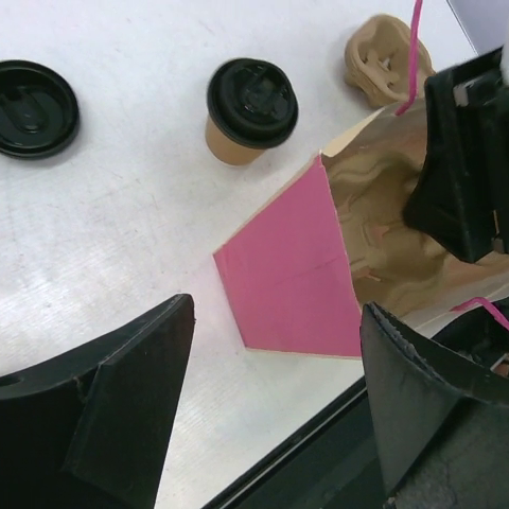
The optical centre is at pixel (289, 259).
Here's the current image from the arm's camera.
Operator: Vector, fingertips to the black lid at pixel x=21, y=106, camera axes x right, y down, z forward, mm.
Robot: (-244, -159, 234)
